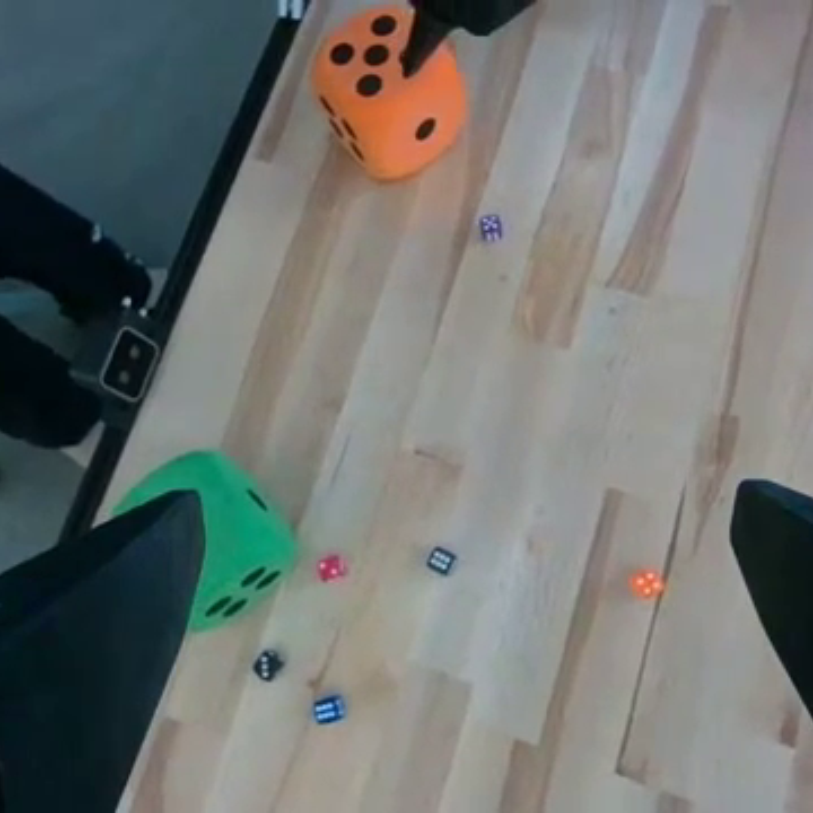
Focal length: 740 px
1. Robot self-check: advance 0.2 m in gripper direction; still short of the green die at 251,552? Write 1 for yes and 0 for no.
1
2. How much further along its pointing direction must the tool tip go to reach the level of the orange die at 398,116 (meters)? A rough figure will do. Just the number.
0.41
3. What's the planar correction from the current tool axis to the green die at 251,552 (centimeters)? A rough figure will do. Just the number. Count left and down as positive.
+10, +17
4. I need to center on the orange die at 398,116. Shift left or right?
left
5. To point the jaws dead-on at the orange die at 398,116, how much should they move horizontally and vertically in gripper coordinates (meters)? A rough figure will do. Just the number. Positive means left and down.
+0.02, -0.06
